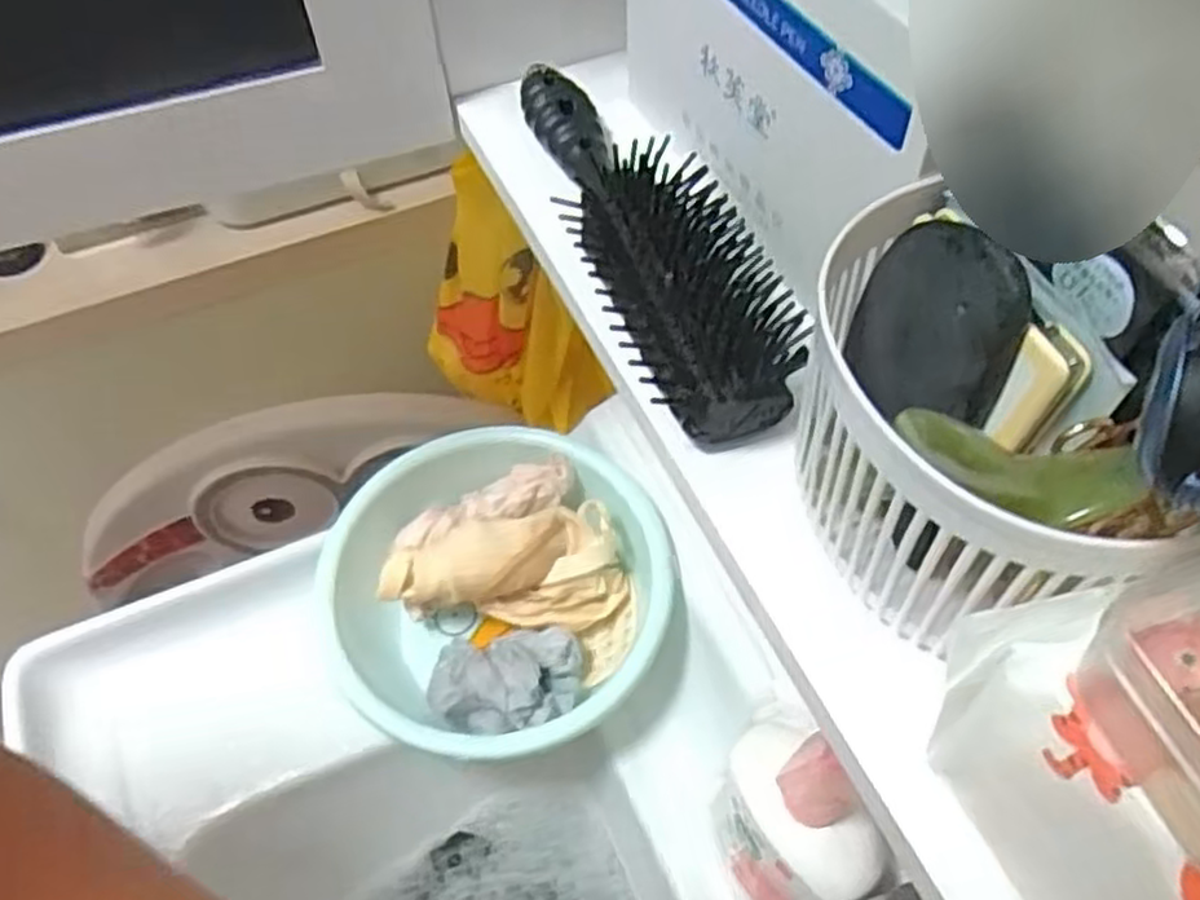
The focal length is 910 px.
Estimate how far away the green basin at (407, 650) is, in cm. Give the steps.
Edge pixels: (316, 587), (679, 587)
True size across the line of sight ≈ 25.1 cm
Apparent size = 679 - 316 = 363 px
Depth = focal length · true size / apparent size = 910 · 25.1 / 363 = 62.9 cm
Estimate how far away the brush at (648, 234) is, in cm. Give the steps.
Edge pixels: (544, 64), (754, 437)
True size across the line of sight ≈ 16.5 cm
Apparent size = √((754 - 544)² + (437 - 64)²) = 428 px
Depth = focal length · true size / apparent size = 910 · 16.5 / 428 = 35.1 cm
